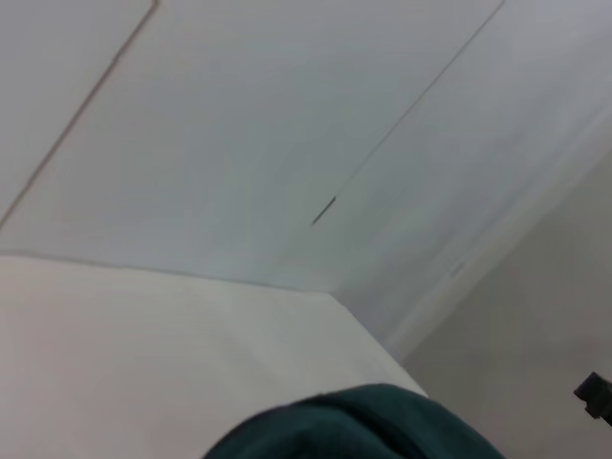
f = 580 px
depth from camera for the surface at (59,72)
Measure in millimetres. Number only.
367
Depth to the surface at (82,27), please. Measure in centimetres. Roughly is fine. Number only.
36
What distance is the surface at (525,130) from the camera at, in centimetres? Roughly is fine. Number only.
102
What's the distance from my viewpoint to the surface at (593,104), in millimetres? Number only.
1185
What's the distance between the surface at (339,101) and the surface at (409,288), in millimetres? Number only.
746
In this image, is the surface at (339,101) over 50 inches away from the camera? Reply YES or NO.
NO
